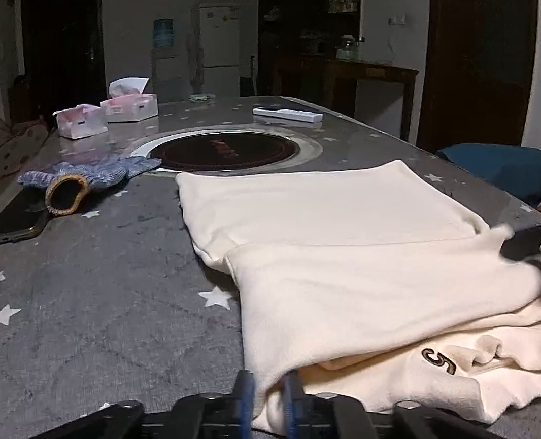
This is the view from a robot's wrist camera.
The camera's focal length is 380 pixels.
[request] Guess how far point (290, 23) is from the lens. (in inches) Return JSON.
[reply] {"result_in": 160.5}
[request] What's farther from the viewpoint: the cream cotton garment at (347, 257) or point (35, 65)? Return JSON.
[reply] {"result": "point (35, 65)"}
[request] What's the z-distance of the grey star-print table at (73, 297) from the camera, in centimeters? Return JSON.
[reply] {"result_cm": 23.2}
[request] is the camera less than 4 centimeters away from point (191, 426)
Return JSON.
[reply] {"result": false}
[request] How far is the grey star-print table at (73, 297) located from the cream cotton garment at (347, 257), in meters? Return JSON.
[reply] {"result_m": 0.187}
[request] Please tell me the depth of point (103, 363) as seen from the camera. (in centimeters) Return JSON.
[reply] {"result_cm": 18.0}
